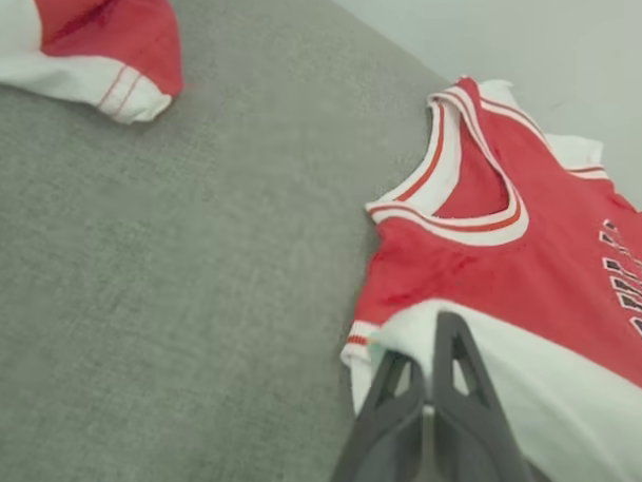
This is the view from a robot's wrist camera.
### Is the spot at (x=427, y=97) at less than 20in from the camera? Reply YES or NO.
YES

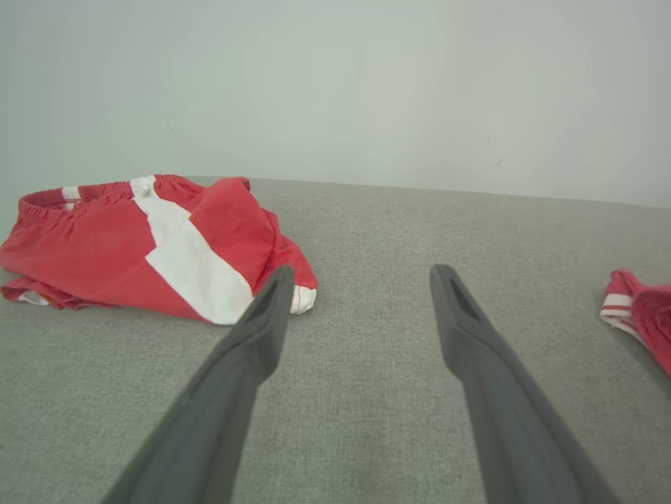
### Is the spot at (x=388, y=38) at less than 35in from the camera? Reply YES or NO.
YES

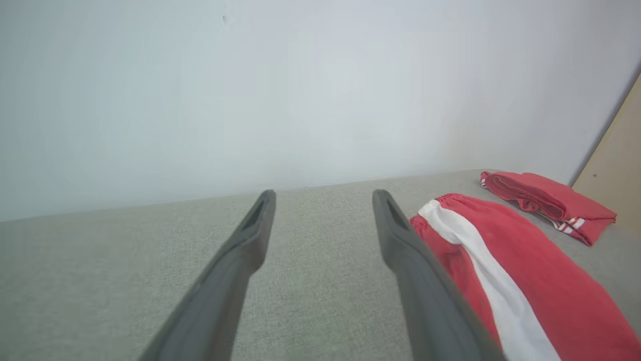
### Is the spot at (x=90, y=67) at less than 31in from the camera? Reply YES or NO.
YES

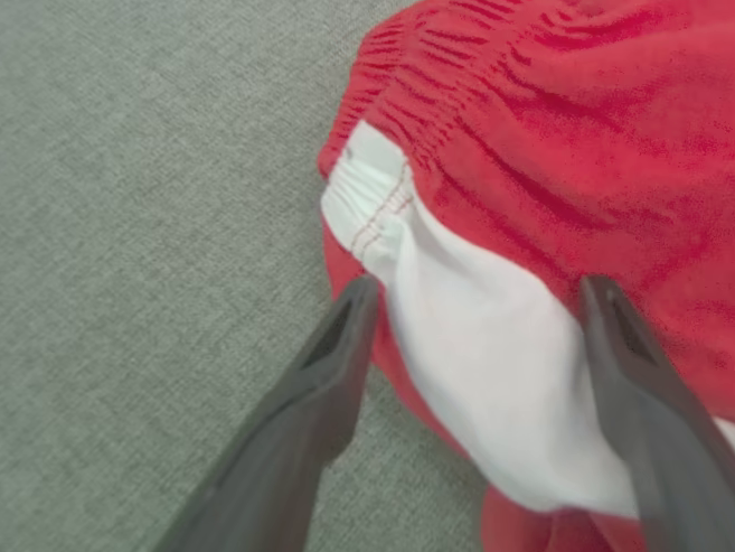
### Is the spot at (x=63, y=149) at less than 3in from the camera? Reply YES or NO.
NO

